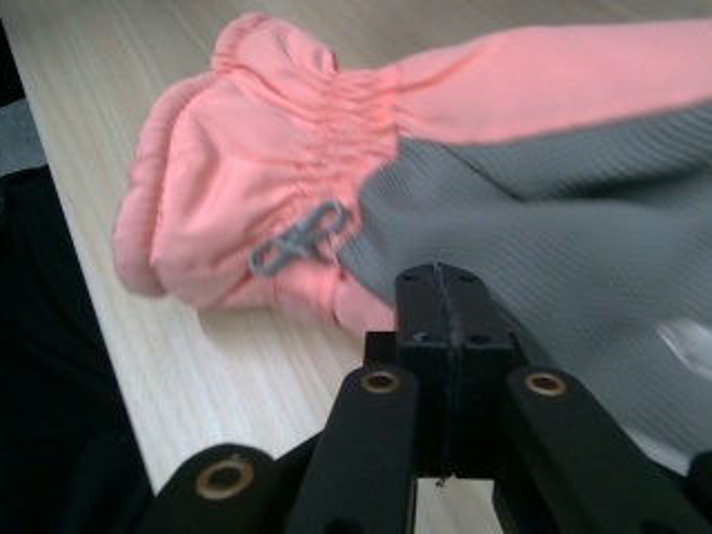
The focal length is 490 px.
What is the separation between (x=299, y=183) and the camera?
0.401 ft

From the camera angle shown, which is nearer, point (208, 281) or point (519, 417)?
point (519, 417)

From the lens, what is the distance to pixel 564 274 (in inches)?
4.02

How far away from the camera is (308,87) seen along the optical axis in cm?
13.3

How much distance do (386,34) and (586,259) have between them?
0.147 metres

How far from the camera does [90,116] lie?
0.729ft

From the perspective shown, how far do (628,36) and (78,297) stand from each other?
0.925 feet

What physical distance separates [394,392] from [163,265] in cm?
7.9

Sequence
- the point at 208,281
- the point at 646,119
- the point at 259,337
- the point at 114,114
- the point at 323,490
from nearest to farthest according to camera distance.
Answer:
the point at 323,490
the point at 646,119
the point at 208,281
the point at 259,337
the point at 114,114

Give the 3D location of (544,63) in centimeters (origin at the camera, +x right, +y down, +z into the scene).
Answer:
(4.5, -4.8, 11.1)

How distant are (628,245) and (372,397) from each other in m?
0.071

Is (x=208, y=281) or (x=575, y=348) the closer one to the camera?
(x=575, y=348)

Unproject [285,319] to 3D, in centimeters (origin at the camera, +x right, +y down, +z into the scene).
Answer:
(-2.1, 1.6, 15.2)

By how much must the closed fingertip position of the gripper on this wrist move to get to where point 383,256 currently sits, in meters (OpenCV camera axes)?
(-0.009, -0.009, 0.000)

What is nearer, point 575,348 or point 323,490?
point 323,490

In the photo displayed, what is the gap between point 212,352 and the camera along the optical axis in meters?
0.152

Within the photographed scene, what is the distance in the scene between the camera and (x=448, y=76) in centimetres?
12.3

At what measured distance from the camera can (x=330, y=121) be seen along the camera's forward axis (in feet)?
0.420

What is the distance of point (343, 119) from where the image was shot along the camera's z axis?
12.8cm

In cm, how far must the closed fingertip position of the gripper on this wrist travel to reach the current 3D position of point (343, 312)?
2.1

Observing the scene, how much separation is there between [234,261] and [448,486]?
0.242ft

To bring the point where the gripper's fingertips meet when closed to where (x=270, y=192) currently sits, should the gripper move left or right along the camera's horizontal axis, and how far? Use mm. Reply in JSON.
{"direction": "left", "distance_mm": 37}

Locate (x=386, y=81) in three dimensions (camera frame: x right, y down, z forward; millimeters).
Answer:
(8, -50, 131)

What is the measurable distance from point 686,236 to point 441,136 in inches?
2.36

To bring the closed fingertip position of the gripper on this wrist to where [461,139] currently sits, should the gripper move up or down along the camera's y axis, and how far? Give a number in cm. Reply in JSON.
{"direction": "up", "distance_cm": 3.8}

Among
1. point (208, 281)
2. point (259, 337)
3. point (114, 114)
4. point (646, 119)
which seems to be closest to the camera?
point (646, 119)

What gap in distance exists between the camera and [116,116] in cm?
21.8
